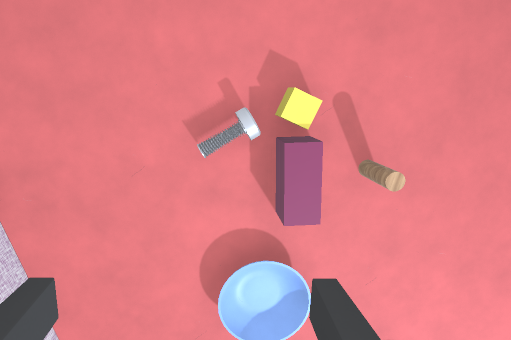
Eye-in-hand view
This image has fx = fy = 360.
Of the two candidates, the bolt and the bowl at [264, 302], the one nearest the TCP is the bolt.
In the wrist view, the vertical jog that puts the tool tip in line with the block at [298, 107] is 43 mm up.
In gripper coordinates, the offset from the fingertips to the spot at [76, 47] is 152 mm to the left, 110 mm up and 335 mm forward.
